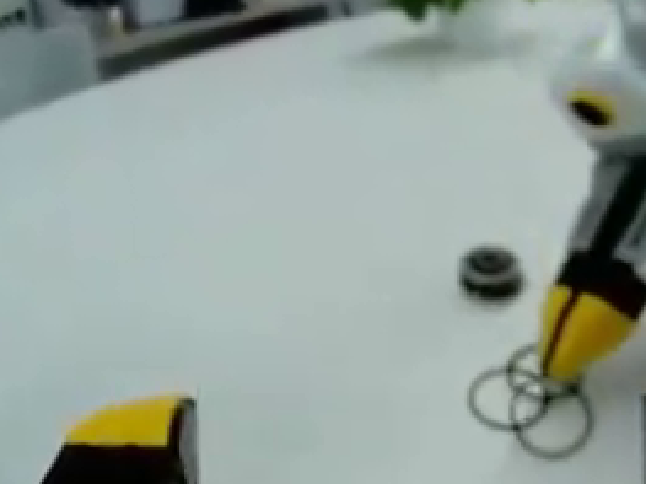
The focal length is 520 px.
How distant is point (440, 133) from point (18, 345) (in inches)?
19.36

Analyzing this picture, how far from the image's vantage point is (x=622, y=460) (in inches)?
8.37

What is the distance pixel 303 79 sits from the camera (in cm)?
87.2

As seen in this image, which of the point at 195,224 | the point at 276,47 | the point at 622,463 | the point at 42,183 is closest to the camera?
the point at 622,463

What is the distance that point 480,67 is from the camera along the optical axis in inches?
32.18

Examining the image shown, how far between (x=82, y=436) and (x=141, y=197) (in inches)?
18.66

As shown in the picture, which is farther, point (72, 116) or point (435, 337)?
point (72, 116)

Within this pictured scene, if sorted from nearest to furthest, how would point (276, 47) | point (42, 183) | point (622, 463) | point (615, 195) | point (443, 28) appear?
point (622, 463), point (615, 195), point (42, 183), point (443, 28), point (276, 47)

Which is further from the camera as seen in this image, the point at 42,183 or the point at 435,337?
the point at 42,183

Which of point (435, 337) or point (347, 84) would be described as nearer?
point (435, 337)

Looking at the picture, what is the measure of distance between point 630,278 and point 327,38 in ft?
3.593

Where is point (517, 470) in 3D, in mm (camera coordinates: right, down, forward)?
(89, 115, 226)

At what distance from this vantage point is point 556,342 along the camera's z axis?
0.800 feet

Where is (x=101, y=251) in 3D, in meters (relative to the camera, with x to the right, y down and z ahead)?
(-0.206, 0.015, 0.457)

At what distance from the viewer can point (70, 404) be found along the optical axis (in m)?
0.299

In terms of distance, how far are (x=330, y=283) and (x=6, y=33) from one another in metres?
2.512

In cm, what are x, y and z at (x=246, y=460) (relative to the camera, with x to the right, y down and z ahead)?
(-4.3, 11.5, 25.8)

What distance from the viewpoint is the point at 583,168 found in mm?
468

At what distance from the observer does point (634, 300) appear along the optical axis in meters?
0.214

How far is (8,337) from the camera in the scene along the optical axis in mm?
357

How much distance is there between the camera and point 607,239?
0.250m

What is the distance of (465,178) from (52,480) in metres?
0.460

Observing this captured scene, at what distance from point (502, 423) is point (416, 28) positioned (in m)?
1.141
